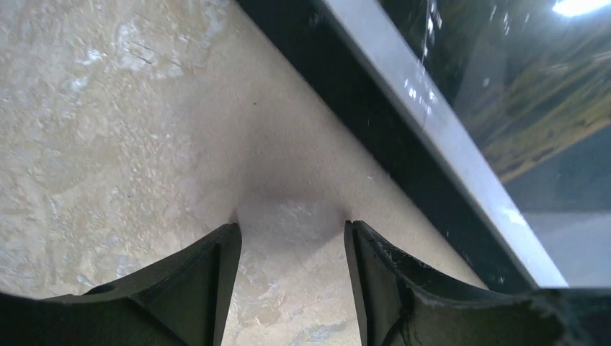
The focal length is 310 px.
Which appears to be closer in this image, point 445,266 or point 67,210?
point 67,210

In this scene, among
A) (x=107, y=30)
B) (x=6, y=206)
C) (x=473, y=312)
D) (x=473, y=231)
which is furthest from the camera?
(x=473, y=231)

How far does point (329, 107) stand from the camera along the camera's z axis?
0.13 m

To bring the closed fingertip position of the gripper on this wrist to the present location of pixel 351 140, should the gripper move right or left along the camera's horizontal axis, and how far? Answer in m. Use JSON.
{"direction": "right", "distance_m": 0.026}

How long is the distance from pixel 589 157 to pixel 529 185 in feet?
0.10

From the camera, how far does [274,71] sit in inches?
4.75

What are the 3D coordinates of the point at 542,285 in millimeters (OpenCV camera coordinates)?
(143, 67, 189)

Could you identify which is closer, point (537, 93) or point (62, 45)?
point (62, 45)

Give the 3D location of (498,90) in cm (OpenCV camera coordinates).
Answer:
(8.1, -3.7, 13.3)

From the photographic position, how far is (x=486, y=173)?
5.91 inches

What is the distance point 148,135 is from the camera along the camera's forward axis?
127 millimetres

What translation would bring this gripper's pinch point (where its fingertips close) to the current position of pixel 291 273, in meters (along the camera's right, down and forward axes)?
(-0.002, 0.027, 0.018)

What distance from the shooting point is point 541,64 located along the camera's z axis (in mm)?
129

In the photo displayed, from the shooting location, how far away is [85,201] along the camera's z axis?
136 mm

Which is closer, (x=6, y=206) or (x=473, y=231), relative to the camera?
(x=6, y=206)

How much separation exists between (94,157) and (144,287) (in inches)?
3.32

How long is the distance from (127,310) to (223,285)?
0.202 feet

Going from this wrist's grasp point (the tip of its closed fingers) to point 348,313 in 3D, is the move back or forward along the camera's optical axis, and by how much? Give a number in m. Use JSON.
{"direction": "forward", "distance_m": 0.036}

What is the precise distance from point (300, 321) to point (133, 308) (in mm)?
140

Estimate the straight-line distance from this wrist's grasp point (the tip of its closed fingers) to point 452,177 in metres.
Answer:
0.08

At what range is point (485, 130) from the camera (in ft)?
0.46

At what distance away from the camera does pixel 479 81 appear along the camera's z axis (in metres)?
0.13

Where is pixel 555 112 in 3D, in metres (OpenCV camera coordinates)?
(0.112, -0.029, 0.140)

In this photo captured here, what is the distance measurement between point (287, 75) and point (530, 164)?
12.5 cm

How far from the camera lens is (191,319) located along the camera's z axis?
0.287ft

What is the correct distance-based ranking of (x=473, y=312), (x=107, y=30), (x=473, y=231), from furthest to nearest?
(x=473, y=231) → (x=107, y=30) → (x=473, y=312)

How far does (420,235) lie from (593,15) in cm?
11.7
